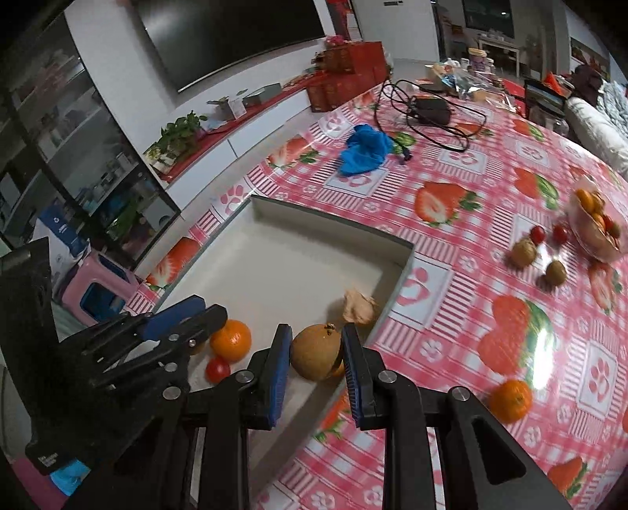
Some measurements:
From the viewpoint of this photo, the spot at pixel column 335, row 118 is 39cm away.
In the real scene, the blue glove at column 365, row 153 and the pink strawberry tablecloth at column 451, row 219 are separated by 17cm, point to point.
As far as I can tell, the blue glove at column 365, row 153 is 33cm from the camera.
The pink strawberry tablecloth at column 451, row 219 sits 23cm from the camera.
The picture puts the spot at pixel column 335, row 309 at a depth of 21cm.
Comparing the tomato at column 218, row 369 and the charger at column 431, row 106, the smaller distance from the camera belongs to the tomato.
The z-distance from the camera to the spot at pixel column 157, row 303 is 22cm.
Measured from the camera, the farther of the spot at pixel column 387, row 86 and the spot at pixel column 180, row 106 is the spot at pixel column 180, row 106.
